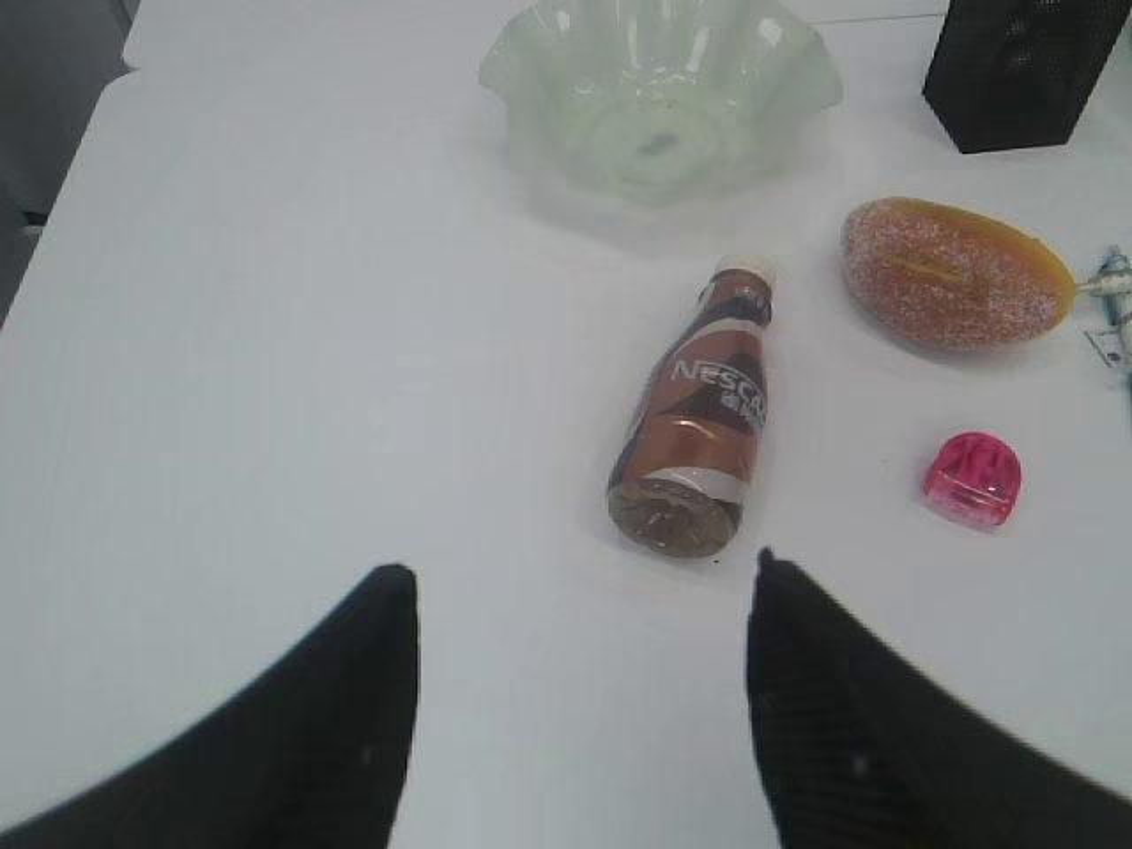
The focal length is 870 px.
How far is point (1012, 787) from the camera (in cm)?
6.9
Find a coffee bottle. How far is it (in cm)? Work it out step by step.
Pixel: (681, 473)
Endpoints: (646, 390), (765, 419)
Apparent size = √((765 − 646)² + (419 − 390)²) = 122 px
Real size ≈ 5.3 cm
Distance = focal length × real size ÷ apparent size = 870 × 5.3 ÷ 122 = 37.8 cm
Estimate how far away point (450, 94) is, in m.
0.617
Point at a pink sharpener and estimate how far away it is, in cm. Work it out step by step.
Pixel: (973, 485)
Endpoints: (957, 518), (996, 439)
Apparent size = √((996 − 957)² + (518 − 439)²) = 88 px
Real size ≈ 4.2 cm
Distance = focal length × real size ÷ apparent size = 870 × 4.2 ÷ 88 = 41.5 cm
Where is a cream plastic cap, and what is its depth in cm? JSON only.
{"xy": [761, 266], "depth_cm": 44.6}
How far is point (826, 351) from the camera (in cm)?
46.2
